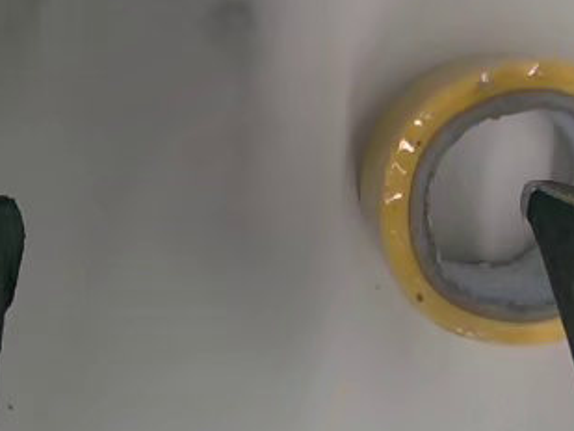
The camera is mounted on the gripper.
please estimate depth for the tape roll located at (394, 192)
around 0.110 metres
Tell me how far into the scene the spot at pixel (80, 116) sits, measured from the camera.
around 0.120 metres
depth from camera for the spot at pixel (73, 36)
around 0.116 metres
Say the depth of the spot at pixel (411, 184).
around 0.110 metres
